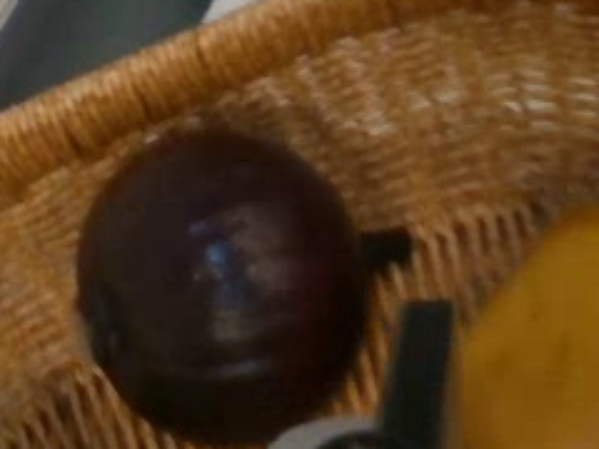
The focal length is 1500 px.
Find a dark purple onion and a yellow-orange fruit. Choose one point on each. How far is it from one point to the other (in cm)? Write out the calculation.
Dark purple onion: pixel (223, 283), depth ~ 35.2 cm
Yellow-orange fruit: pixel (592, 357), depth ~ 34.2 cm
Offset across the image ~ 8.7 cm
Depth offset = 35.2 - 34.2 = 1.0 cm
Distance = sqrt(offset across the image**2 + depth offset**2) = sqrt(8.7**2 + 1.0**2) = 8.8 cm
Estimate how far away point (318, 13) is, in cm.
38.1
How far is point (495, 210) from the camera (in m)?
0.42
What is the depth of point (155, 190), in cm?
36.5
